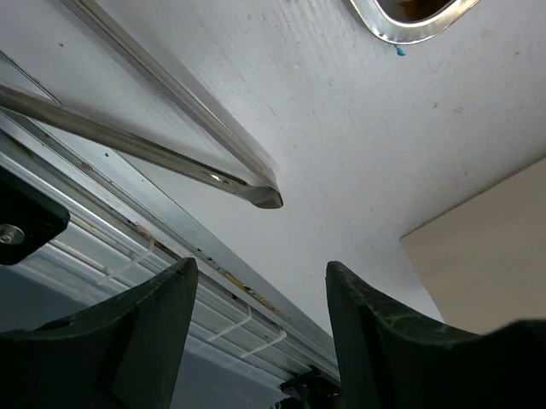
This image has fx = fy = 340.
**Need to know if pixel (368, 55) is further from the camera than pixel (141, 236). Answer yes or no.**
no

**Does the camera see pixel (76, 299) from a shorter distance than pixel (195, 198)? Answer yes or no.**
no

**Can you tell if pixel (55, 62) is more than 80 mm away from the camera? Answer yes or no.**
yes

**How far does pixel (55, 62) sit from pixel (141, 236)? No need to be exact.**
I'd say 144 mm.

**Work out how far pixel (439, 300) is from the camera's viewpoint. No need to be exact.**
About 265 mm from the camera.

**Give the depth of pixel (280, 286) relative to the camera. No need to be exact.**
372 mm, roughly.

